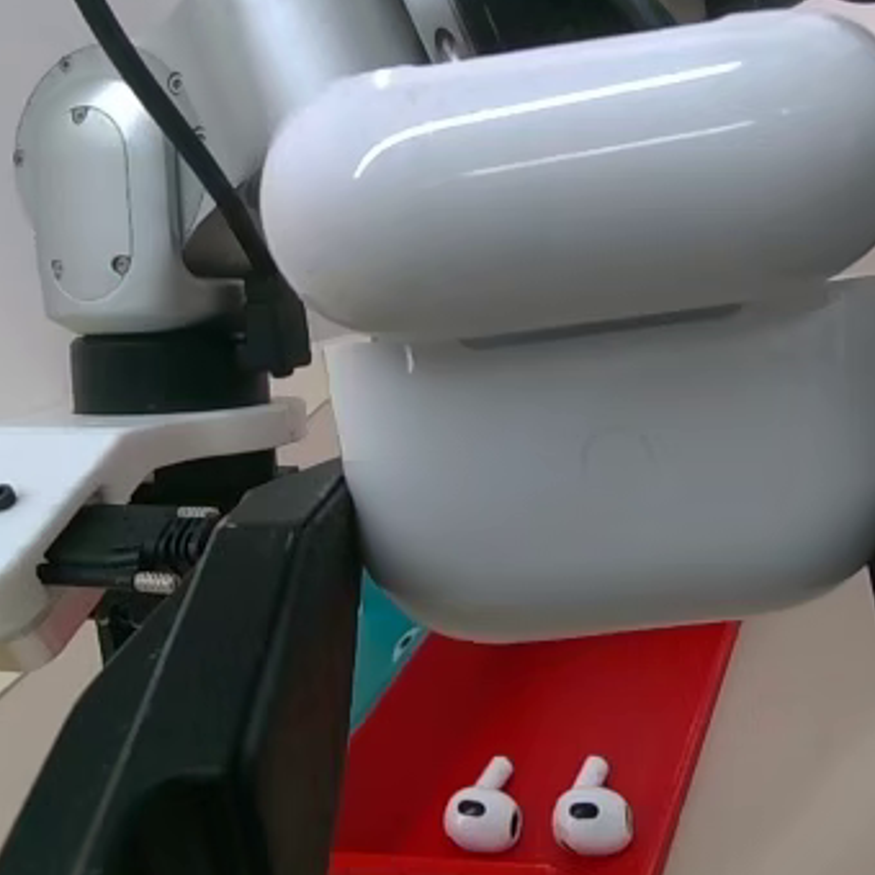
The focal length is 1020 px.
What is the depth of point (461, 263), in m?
0.075
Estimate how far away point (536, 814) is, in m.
0.244
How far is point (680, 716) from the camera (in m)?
0.260
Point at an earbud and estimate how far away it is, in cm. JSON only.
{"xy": [482, 819], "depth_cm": 23.4}
